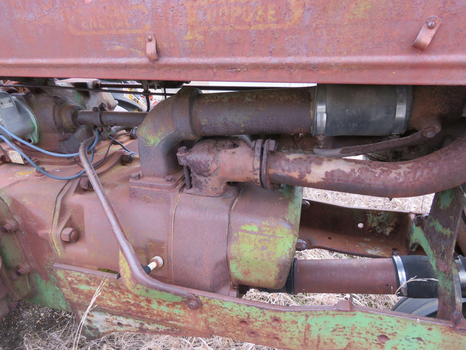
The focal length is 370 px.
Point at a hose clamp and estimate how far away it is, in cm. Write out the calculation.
Location: (321, 109)
Edge pixels: (320, 134), (321, 84)
Apparent span = √((321 − 320)² + (134 − 84)²) = 50 px
Actual span ≈ 7.5 cm
Distance = focal length × actual span / apparent span = 370 × 7.5 / 50 = 55.5 cm
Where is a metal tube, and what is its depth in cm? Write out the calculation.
Location: (124, 242)
Edge pixels: (79, 148), (189, 304)
Apparent span = √((189 − 79)² + (304 − 148)²) = 191 px
Actual span ≈ 31.6 cm
Distance = focal length × actual span / apparent span = 370 × 31.6 / 191 = 61.2 cm
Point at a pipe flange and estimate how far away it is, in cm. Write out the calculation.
Location: (264, 165)
Edge pixels: (267, 189), (268, 139)
Apparent span = √((268 − 267)² + (189 − 139)²) = 50 px
Actual span ≈ 7.9 cm
Distance = focal length × actual span / apparent span = 370 × 7.9 / 50 = 58.5 cm
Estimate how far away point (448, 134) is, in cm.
57.0
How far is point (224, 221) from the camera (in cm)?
63.0
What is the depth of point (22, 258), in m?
0.786
